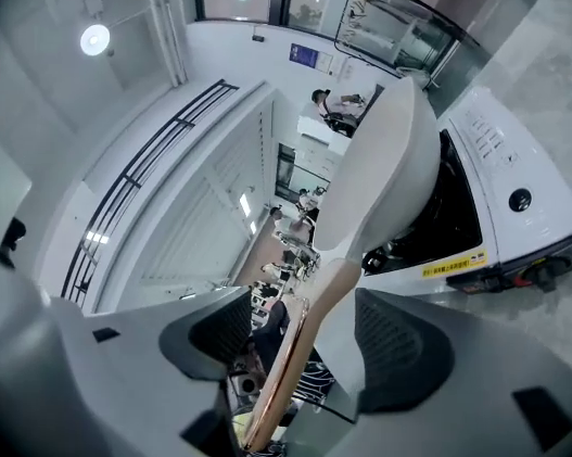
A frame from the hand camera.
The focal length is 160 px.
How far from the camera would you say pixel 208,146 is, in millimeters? Estimated at 1701 millimeters.
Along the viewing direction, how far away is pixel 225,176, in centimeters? Its depth is about 260.7 centimeters.
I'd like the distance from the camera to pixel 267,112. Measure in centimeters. Pixel 267,112 sits about 245.3 centimeters away.
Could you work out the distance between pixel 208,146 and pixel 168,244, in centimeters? It's about 141.4 centimeters.
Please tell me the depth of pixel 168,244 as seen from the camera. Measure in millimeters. Looks like 2040 millimeters.
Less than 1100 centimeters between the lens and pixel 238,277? Yep.
